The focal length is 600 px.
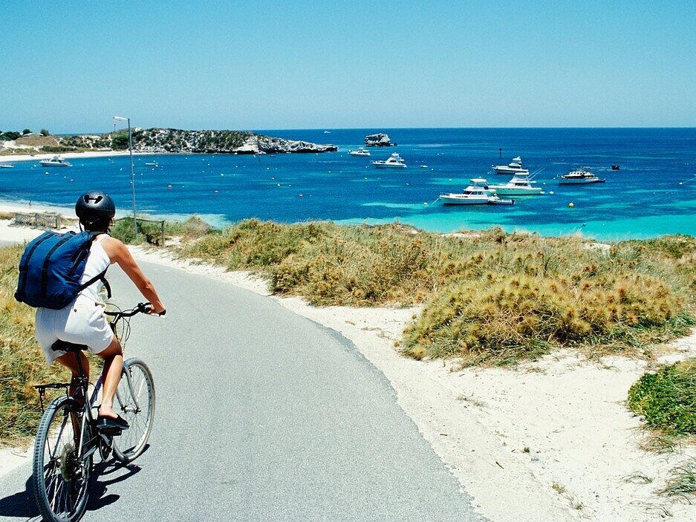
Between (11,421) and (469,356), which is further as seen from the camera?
(469,356)

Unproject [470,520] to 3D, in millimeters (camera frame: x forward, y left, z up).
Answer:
(4037, -825, -1750)

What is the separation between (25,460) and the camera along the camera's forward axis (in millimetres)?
4802

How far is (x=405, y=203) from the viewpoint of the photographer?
6404 centimetres

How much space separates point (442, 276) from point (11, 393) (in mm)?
8881

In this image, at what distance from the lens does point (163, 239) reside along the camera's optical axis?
25.9m

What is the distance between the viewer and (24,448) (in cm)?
504

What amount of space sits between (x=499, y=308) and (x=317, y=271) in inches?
257

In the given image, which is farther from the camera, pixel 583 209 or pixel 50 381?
pixel 583 209

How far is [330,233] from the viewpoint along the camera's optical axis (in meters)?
19.8

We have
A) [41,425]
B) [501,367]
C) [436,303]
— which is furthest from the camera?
[436,303]

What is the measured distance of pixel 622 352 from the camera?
7885 mm

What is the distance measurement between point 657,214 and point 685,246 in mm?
39312

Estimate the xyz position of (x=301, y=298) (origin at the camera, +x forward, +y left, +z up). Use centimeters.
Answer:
(1394, 107, -88)

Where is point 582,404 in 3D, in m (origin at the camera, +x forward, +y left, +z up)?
(6.38, -2.49, -1.52)

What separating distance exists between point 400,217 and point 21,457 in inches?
1936

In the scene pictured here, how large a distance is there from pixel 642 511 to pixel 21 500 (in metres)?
4.28

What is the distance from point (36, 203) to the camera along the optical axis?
6525cm

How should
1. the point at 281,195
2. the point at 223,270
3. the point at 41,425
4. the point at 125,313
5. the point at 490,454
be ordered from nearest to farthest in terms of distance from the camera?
the point at 41,425
the point at 125,313
the point at 490,454
the point at 223,270
the point at 281,195

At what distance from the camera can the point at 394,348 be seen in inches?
364

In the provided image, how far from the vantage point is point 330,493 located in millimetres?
4314

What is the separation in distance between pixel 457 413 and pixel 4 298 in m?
5.63

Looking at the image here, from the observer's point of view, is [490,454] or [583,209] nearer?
[490,454]
